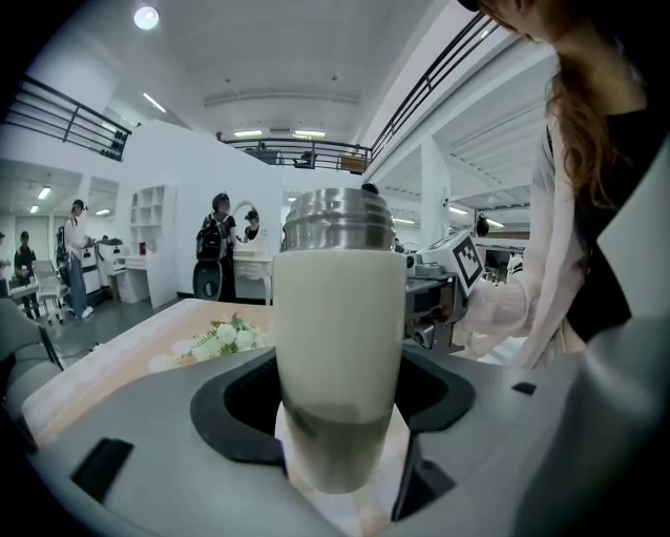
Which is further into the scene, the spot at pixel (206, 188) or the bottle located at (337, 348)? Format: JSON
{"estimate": "spot at pixel (206, 188)"}
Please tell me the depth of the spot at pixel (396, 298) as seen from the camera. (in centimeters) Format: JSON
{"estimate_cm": 8.4}
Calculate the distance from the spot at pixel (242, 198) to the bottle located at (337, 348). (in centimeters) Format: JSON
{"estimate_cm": 268.0}
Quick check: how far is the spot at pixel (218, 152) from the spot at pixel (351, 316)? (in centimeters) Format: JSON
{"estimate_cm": 320.9}
